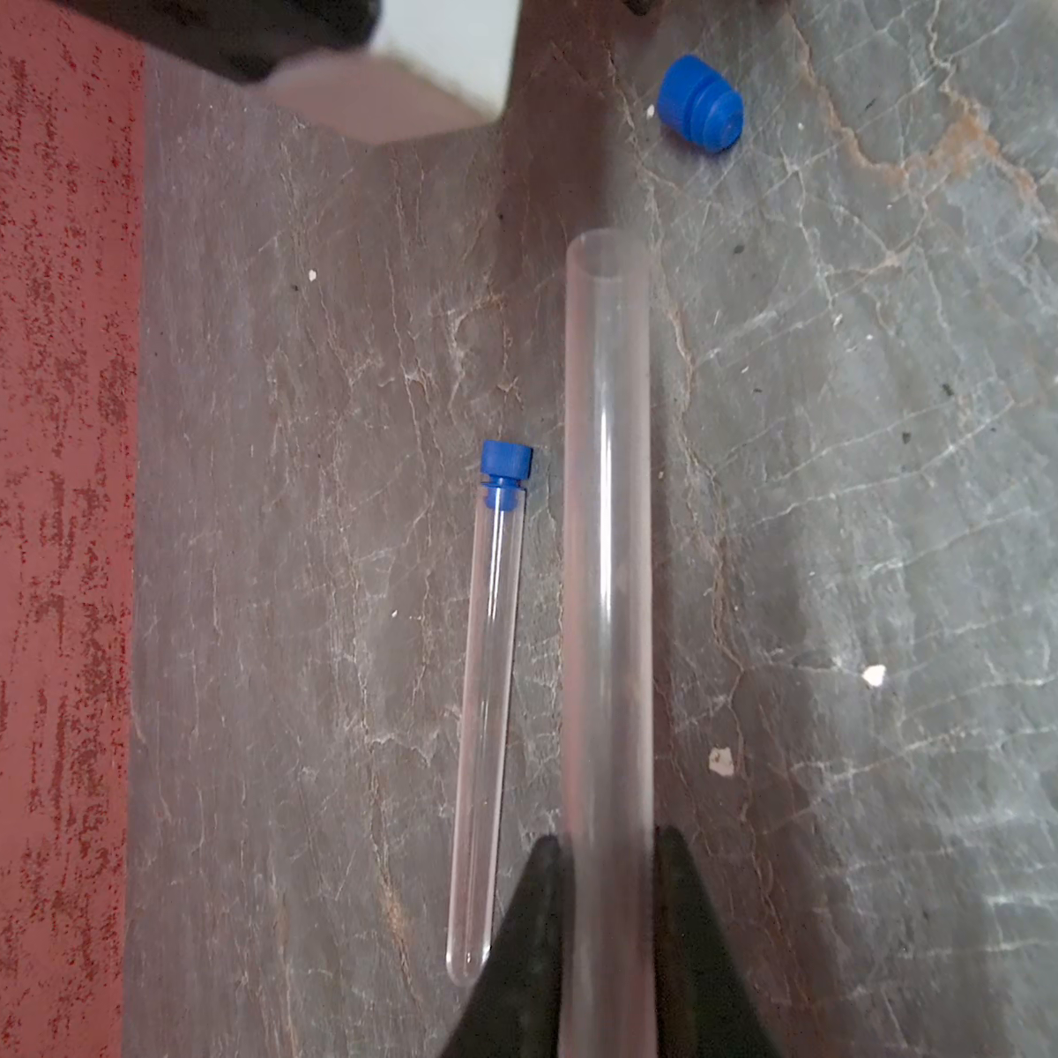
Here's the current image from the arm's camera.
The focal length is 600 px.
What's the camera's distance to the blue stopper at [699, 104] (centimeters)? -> 14.7 centimeters
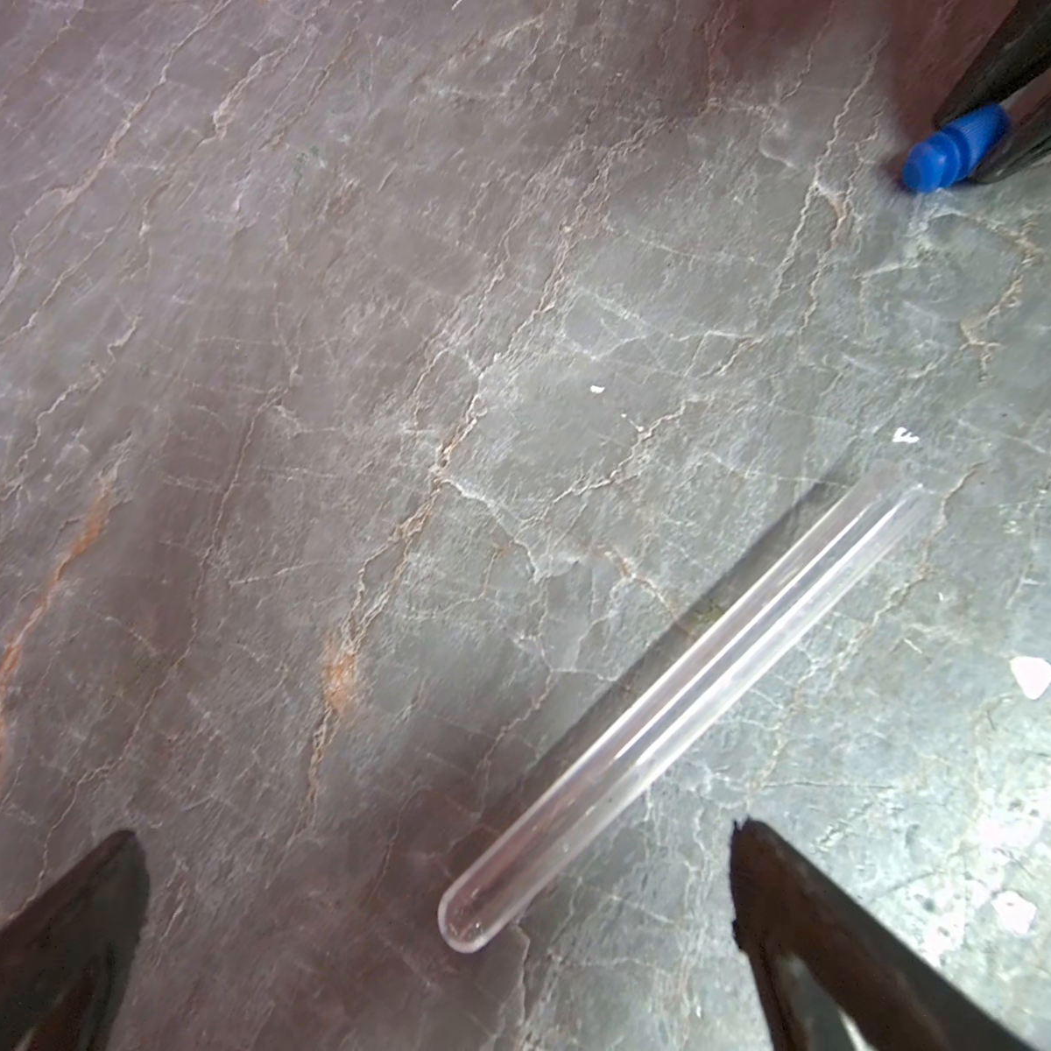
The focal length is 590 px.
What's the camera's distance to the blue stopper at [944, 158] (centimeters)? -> 16.3 centimeters
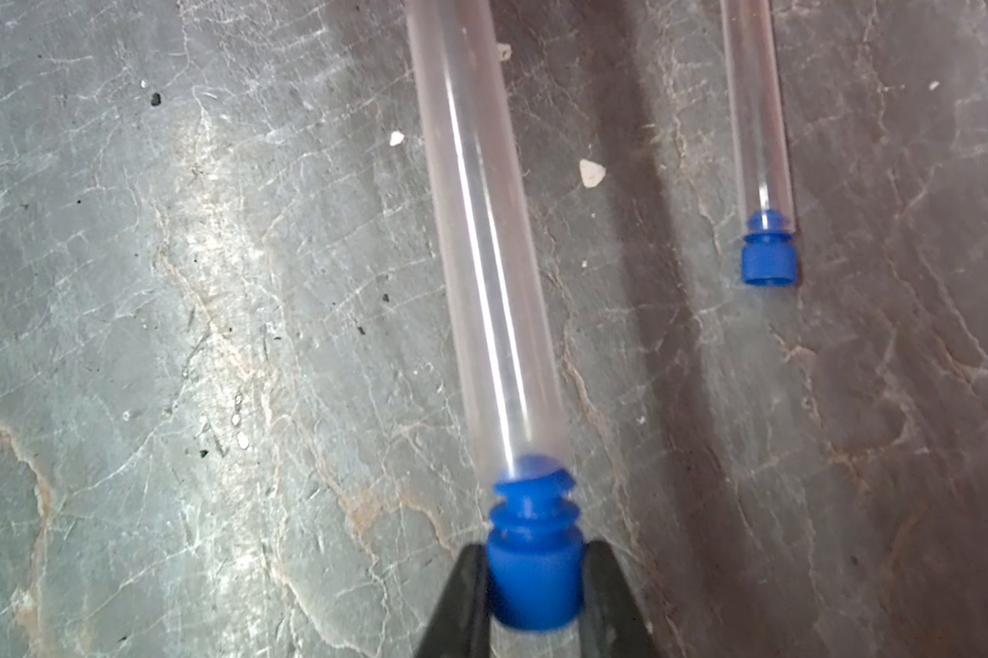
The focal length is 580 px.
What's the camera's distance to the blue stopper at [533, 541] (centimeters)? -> 8.6 centimeters
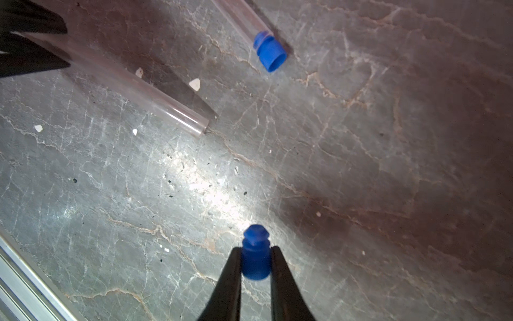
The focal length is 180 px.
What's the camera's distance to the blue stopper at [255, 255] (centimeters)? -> 8.6 centimeters
